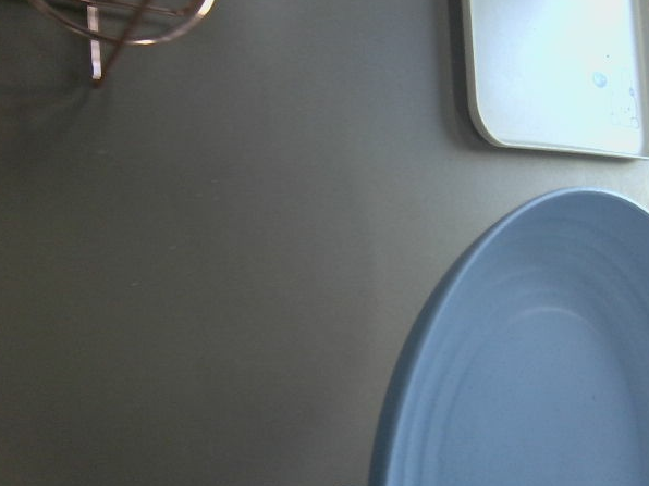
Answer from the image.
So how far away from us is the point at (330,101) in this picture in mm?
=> 323 mm
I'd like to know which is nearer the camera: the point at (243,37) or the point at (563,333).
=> The point at (563,333)
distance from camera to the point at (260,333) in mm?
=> 286 mm
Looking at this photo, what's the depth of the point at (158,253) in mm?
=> 259 mm
